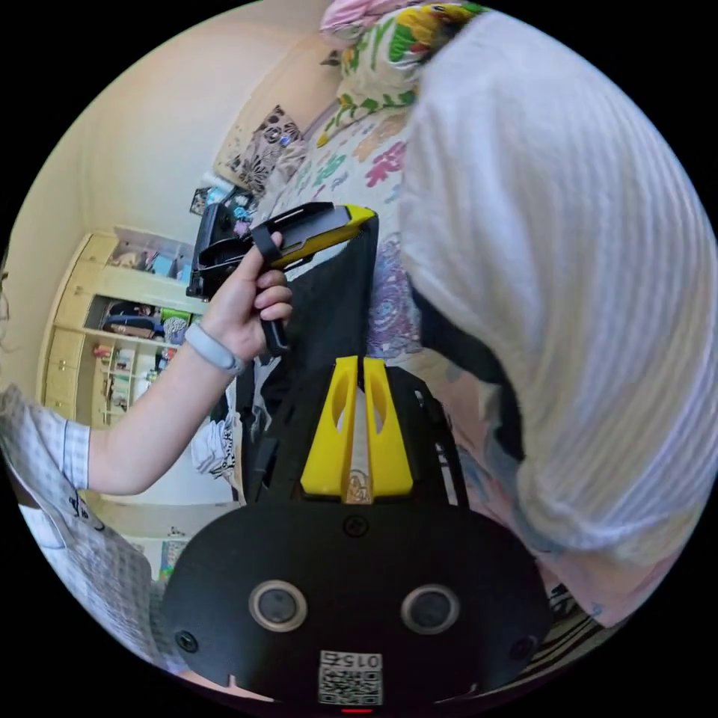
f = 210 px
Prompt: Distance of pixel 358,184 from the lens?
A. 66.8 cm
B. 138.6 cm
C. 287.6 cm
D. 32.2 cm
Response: D. 32.2 cm

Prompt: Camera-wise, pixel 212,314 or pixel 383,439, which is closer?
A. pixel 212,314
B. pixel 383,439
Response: B. pixel 383,439

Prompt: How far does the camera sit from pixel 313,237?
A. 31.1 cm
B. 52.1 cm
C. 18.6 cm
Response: C. 18.6 cm

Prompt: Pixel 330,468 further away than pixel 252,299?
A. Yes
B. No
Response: B. No

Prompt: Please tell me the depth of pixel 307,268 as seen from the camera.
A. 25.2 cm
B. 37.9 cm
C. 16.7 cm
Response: B. 37.9 cm

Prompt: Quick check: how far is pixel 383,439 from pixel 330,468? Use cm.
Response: 2.2 cm

